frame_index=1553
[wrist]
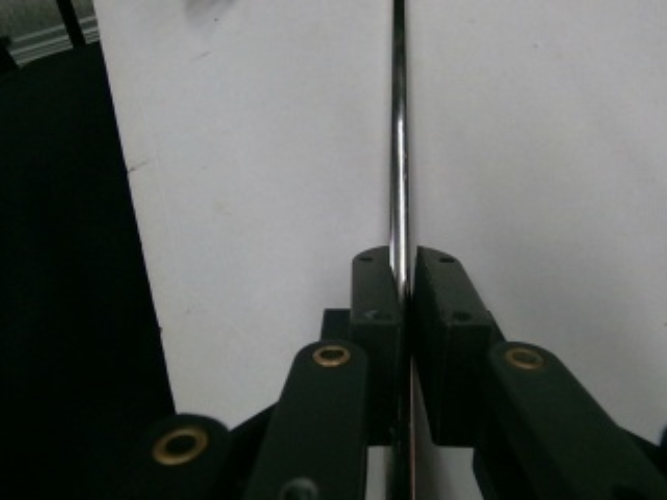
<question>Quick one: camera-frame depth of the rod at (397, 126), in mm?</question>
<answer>132 mm</answer>
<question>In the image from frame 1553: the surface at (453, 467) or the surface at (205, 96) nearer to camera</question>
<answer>the surface at (453, 467)</answer>
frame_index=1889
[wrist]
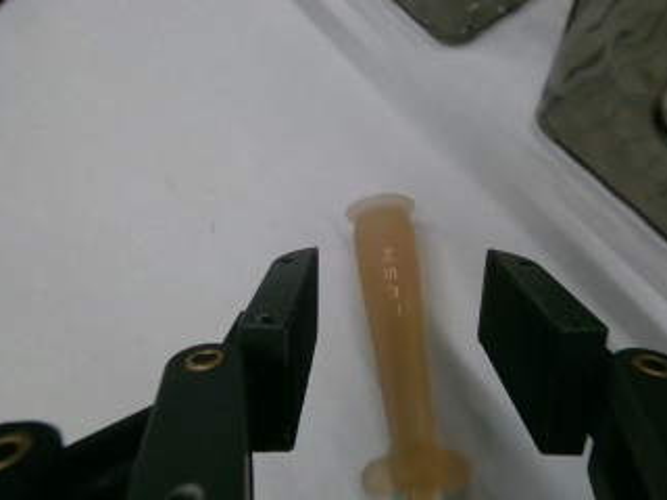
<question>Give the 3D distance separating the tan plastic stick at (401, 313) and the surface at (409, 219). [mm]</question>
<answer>33 mm</answer>
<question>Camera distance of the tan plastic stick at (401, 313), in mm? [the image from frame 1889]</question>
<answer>131 mm</answer>
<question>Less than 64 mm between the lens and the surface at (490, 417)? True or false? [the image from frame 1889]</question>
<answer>false</answer>
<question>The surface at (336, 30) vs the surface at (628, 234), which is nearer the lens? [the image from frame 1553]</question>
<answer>the surface at (628, 234)</answer>
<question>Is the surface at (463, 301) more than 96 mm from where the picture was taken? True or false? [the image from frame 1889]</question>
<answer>true</answer>
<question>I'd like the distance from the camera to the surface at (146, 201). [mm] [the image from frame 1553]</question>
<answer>131 mm</answer>
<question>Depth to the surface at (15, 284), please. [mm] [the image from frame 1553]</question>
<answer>181 mm</answer>
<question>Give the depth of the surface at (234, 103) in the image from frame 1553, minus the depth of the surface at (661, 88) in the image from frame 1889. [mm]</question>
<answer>38 mm</answer>
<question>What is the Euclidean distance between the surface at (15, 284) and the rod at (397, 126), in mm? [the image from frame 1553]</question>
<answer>158 mm</answer>
